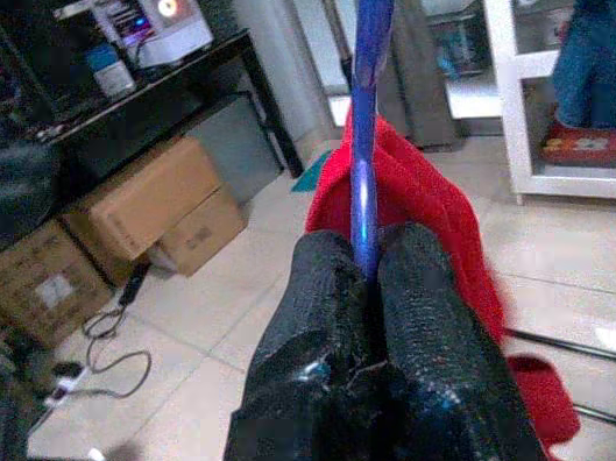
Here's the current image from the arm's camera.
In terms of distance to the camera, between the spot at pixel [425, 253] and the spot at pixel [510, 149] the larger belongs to the spot at pixel [510, 149].
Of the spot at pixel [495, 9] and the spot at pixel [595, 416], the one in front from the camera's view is the spot at pixel [595, 416].
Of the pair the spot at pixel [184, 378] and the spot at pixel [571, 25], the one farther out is the spot at pixel [184, 378].
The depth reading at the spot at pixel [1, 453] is 85.6 cm.
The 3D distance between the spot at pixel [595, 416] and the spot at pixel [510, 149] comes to 67.3 cm.
